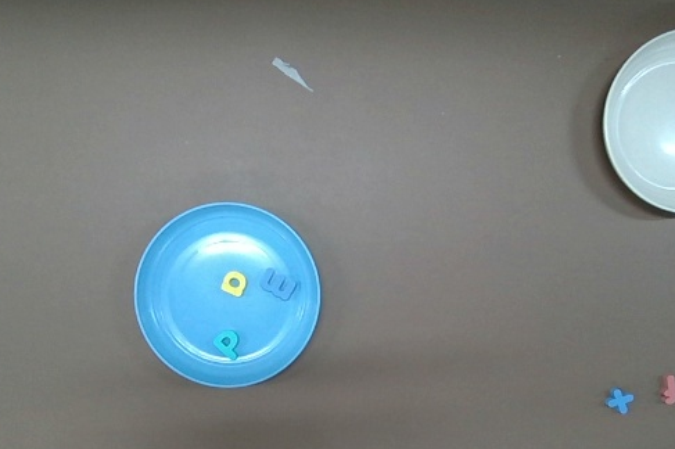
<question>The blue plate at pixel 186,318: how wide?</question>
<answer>Edge to edge, the blue plate at pixel 186,318 spans 197 mm.</answer>
